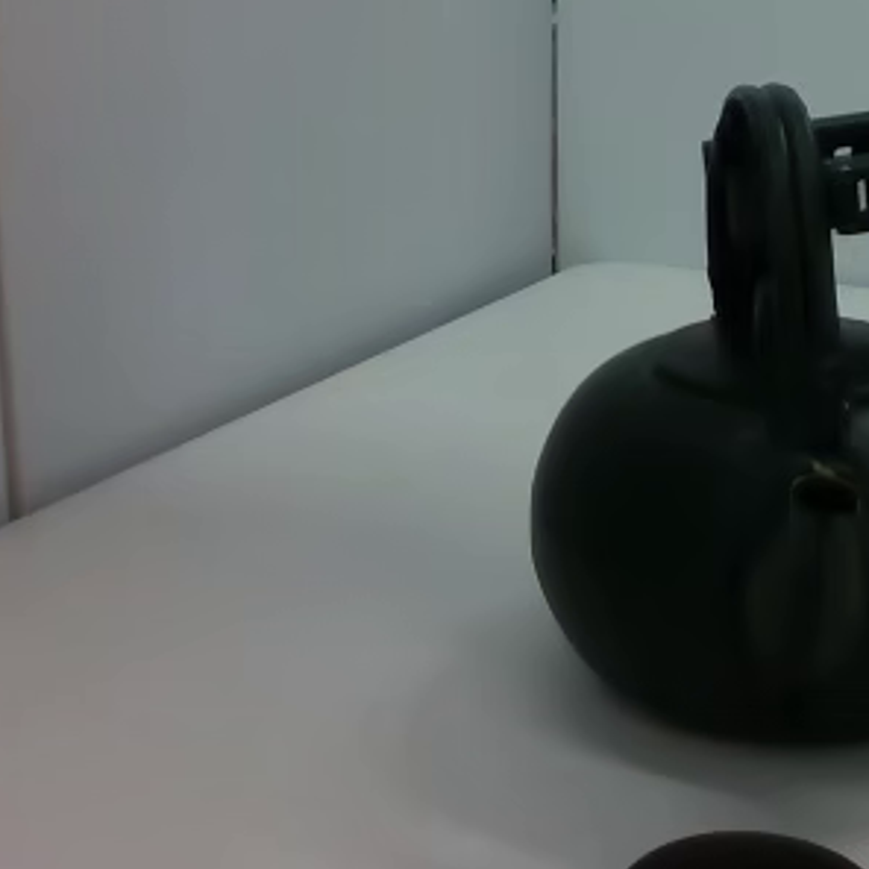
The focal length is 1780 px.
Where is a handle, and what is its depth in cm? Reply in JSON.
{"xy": [764, 218], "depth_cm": 41.7}
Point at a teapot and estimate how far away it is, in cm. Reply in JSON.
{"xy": [797, 538], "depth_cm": 40.2}
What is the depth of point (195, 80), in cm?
65.5
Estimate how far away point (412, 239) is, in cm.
80.7
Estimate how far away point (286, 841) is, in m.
0.398
